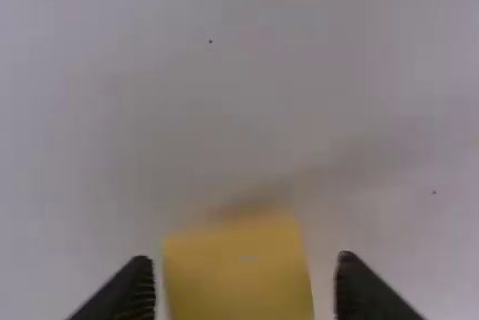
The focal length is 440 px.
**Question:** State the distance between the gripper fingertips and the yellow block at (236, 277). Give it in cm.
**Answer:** 1.0

